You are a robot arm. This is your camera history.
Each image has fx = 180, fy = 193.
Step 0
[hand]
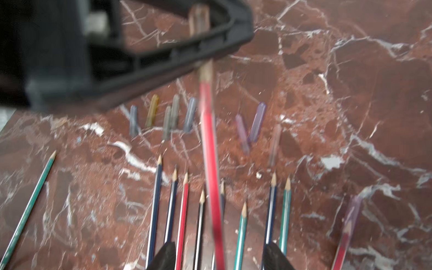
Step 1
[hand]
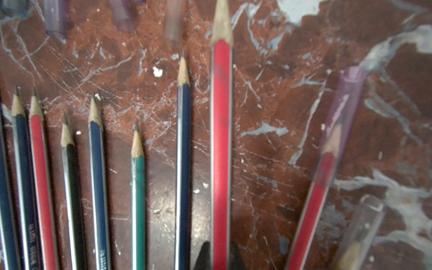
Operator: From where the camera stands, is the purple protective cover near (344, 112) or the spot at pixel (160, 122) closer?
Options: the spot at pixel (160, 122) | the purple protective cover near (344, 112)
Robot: the purple protective cover near (344, 112)
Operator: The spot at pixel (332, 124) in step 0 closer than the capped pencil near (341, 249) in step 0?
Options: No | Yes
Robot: No
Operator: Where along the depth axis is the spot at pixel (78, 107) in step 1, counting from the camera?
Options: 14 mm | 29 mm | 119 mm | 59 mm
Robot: 119 mm
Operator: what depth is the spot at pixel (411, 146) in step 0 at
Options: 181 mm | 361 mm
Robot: 181 mm
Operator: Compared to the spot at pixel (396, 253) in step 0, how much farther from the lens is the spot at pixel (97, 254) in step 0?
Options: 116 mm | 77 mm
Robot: 77 mm
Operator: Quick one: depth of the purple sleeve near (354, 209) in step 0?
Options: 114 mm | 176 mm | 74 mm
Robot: 176 mm
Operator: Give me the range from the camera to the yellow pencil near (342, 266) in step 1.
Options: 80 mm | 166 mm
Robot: 80 mm
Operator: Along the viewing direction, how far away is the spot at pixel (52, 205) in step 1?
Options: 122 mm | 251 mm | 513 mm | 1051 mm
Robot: 122 mm
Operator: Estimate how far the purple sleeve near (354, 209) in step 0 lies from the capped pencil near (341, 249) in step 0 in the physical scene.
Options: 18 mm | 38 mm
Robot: 38 mm
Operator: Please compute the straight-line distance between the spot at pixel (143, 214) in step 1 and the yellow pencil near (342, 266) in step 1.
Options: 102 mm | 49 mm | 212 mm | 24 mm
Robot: 102 mm
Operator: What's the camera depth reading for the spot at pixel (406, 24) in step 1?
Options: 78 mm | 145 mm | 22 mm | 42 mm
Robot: 78 mm
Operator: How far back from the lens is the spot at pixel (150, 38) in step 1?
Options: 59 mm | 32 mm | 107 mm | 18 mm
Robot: 107 mm
